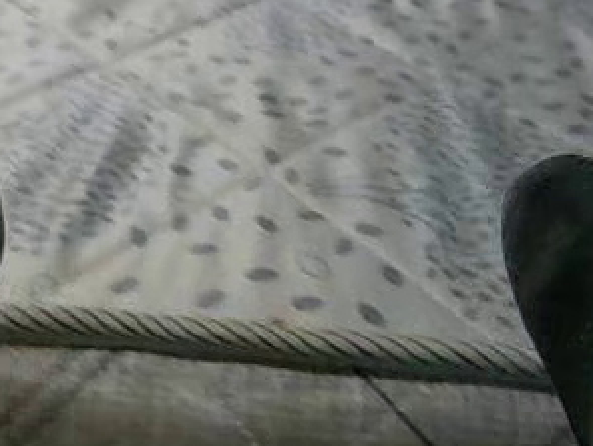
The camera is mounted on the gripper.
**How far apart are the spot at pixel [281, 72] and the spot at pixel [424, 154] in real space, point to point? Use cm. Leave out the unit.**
7.5

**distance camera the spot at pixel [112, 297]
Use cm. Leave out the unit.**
24.3

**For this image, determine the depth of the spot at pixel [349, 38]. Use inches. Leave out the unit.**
14.2

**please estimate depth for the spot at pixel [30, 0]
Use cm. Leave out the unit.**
38.1

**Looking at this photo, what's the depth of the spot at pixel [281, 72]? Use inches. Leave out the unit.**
13.3

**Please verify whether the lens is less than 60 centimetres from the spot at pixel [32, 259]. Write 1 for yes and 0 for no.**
1

